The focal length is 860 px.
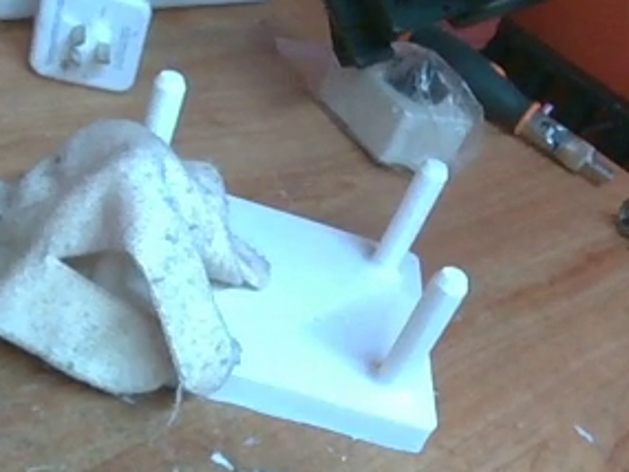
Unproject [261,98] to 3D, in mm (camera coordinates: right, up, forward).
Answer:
(-34, 85, 547)

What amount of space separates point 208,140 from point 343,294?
14.3 cm

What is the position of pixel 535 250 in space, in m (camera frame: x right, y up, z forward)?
(0.130, -0.009, 0.514)

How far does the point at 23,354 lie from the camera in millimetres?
315

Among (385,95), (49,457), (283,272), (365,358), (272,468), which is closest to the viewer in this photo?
(49,457)

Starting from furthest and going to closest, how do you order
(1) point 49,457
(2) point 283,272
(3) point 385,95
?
(3) point 385,95 > (2) point 283,272 > (1) point 49,457

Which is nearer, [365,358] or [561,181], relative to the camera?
[365,358]

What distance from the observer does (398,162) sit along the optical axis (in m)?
0.522

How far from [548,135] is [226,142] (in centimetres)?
25.4

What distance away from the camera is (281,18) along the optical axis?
0.656 meters

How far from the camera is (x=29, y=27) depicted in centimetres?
51.0

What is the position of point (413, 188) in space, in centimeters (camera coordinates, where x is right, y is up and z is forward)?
(4.4, 2.0, 38.8)

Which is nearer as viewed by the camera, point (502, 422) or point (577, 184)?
point (502, 422)

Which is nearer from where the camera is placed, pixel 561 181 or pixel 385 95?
pixel 385 95

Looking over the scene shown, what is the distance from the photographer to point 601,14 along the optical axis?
74.8 centimetres

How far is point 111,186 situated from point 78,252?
0.026 metres

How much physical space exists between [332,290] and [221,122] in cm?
15.9

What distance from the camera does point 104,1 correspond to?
453 mm

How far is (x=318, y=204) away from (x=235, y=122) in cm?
7.8

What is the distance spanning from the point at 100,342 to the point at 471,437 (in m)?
0.164

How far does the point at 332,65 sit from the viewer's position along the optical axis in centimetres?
55.3

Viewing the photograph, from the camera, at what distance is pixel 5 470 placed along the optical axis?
273 millimetres

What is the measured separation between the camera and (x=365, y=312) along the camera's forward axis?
15.09 inches
